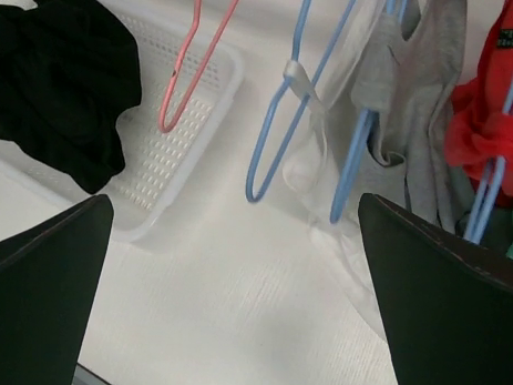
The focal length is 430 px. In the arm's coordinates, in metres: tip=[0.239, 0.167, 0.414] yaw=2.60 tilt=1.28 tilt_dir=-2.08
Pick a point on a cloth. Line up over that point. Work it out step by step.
Cloth: at (483, 132)
Going straight down, the gripper lands at: (280, 296)
Gap right in the picture ≈ 0.123 m
Gap up in the picture ≈ 0.056 m
Picture right, in the arm's axes = (cos(yaw), sin(yaw)) = (cos(2.60), sin(2.60)) = (-0.857, 0.516)
Picture up, in the arm's axes = (-sin(yaw), cos(yaw)) = (-0.516, -0.857)
Move = gap right * picture right + gap up * picture up = 0.123 * (-0.857, 0.516) + 0.056 * (-0.516, -0.857) = (-0.134, 0.015) m
Goal = tip + move = (0.239, 0.167) + (-0.134, 0.015) = (0.105, 0.182) m
Length of the move = sqrt((-0.134)^2 + 0.015^2) = 0.135 m
Lined up before moving (within 0.02 m)? 0.135 >= 0.02, so no
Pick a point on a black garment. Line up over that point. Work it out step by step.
Black garment: at (54, 93)
Going straight down, the gripper lands at: (280, 296)
Gap right in the picture ≈ -0.208 m
Gap up in the picture ≈ 0.182 m
Picture right, in the arm's axes = (cos(yaw), sin(yaw)) = (cos(2.60), sin(2.60)) = (-0.857, 0.516)
Picture up, in the arm's axes = (-sin(yaw), cos(yaw)) = (-0.516, -0.857)
Move = gap right * picture right + gap up * picture up = -0.208 * (-0.857, 0.516) + 0.182 * (-0.516, -0.857) = (0.084, -0.263) m
Goal = tip + move = (0.239, 0.167) + (0.084, -0.263) = (0.323, -0.096) m
Length of the move = sqrt(0.084^2 + (-0.263)^2) = 0.276 m
Lined up before moving (within 0.02 m)? 0.276 >= 0.02, so no
